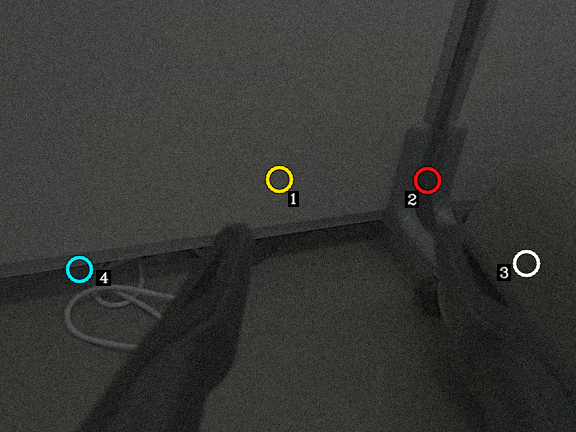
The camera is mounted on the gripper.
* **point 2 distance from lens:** 79.7 centimetres
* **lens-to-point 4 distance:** 73.6 centimetres
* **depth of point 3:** 42.3 centimetres
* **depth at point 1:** 69.3 centimetres
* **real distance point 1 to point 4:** 31.1 centimetres
